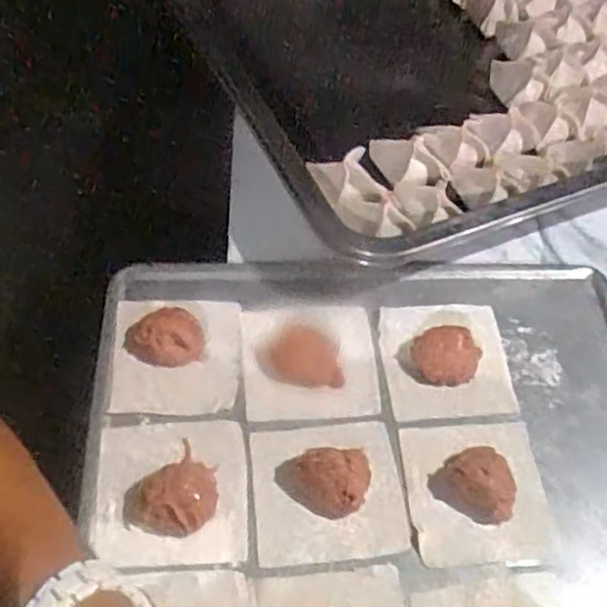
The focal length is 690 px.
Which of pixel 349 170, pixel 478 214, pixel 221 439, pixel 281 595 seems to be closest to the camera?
pixel 281 595

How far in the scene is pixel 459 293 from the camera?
1.499 ft

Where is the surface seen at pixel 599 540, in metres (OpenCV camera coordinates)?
(0.161, 0.130, 0.362)

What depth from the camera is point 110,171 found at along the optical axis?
1.429 ft

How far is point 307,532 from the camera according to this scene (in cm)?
36.0

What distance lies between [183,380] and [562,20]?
44.2cm

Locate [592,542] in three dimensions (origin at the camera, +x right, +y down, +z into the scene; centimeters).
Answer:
(15.7, 13.0, 36.2)

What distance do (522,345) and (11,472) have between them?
30.4 centimetres

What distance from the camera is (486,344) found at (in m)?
0.430

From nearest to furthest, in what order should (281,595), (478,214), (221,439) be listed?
(281,595) → (221,439) → (478,214)

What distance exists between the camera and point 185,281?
448 millimetres

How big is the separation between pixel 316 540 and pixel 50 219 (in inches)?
9.97

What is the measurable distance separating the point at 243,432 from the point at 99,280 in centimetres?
14.7

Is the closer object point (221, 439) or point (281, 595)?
point (281, 595)

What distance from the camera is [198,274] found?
1.483ft

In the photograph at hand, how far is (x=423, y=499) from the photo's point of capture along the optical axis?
0.372m

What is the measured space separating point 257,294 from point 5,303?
157 mm

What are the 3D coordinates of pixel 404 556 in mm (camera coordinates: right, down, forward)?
(54, 134, 354)

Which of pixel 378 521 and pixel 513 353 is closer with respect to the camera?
pixel 378 521

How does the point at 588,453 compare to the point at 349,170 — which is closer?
the point at 588,453

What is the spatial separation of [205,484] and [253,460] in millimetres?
33

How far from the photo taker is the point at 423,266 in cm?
46.9

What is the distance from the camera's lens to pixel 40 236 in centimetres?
44.2
